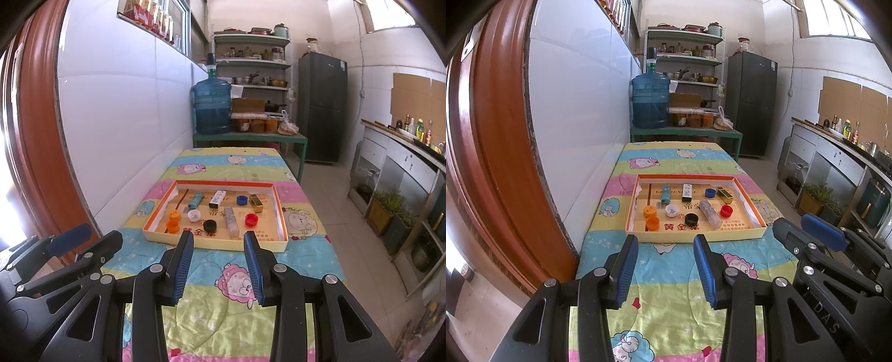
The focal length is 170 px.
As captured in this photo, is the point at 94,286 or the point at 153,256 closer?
the point at 94,286

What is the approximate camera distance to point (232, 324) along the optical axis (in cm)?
20.1

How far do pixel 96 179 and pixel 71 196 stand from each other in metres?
0.081

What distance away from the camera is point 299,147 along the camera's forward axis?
2.206 metres

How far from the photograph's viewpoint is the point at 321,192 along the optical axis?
145.8cm

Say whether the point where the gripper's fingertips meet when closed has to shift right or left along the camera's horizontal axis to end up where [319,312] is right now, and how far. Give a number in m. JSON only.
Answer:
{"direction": "right", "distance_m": 0.044}

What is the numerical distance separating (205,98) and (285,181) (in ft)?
2.696

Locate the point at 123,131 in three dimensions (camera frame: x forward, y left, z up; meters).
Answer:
(0.392, 0.261, 0.159)

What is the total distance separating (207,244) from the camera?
0.325 m

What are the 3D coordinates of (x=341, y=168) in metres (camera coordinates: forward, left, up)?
(1.926, -1.677, 0.309)

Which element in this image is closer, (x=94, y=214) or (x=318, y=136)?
(x=94, y=214)

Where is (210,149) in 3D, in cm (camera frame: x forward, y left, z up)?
(88.8, 5.0, 21.5)

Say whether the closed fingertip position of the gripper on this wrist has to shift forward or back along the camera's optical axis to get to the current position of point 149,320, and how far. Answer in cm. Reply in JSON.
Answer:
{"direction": "back", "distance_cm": 8.3}

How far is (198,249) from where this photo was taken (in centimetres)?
33.2

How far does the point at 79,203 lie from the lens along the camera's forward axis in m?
0.258

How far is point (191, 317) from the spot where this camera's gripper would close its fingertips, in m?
0.186

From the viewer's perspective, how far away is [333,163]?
2.057 meters

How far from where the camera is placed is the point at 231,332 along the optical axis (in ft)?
0.623

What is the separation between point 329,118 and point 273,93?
0.846 m

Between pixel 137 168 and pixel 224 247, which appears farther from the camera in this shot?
pixel 137 168

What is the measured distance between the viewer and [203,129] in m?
1.166

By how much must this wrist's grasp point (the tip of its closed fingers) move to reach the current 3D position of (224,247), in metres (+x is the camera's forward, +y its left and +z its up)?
(0.195, -0.007, -0.075)

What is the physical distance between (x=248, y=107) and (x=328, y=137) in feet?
4.509

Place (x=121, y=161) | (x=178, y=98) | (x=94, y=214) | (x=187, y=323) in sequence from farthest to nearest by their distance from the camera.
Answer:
(x=178, y=98) > (x=121, y=161) > (x=94, y=214) > (x=187, y=323)

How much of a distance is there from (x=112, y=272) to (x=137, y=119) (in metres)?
0.429

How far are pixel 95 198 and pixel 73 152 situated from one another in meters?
0.114

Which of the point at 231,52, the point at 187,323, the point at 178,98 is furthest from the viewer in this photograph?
the point at 231,52
